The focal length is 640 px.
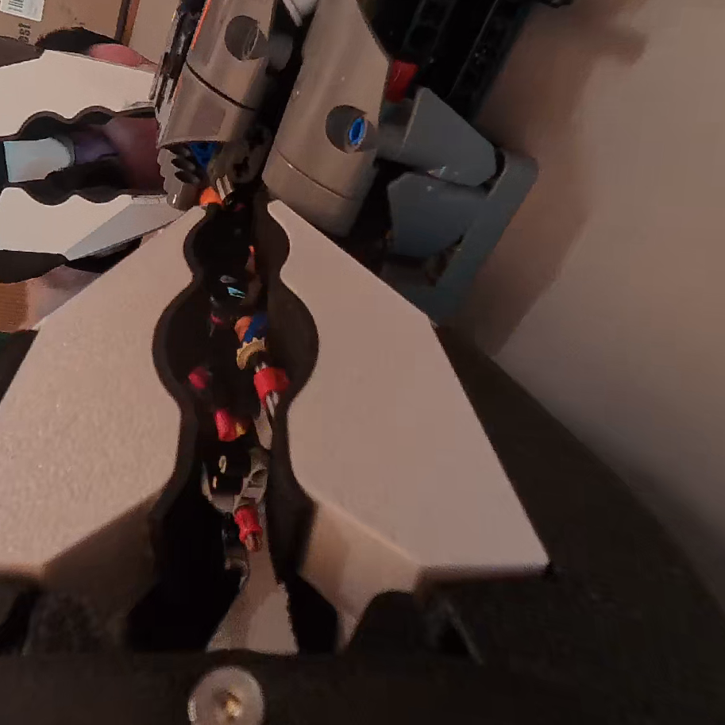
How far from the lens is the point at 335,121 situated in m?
0.118

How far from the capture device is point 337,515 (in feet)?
0.237

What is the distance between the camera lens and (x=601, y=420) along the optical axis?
12.0 centimetres

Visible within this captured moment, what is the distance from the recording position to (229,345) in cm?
16.6

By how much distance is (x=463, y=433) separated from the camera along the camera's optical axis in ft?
0.277

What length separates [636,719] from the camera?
0.208 ft

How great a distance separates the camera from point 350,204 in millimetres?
123

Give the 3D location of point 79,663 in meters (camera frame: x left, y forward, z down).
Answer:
(0.024, 0.053, 0.024)

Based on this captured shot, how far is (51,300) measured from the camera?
38.9 centimetres

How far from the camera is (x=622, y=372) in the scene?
11.8 centimetres
